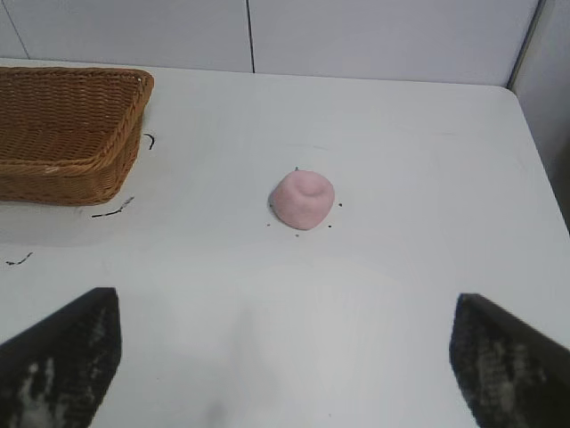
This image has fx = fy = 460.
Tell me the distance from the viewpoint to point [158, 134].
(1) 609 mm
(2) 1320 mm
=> (1) 609 mm
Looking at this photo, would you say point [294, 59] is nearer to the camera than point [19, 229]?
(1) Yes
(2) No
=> (2) No
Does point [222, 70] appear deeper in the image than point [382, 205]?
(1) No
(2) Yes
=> (2) Yes
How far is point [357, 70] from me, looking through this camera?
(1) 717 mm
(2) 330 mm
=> (1) 717 mm
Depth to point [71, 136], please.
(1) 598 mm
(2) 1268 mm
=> (1) 598 mm
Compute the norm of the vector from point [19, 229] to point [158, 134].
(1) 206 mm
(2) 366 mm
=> (1) 206 mm
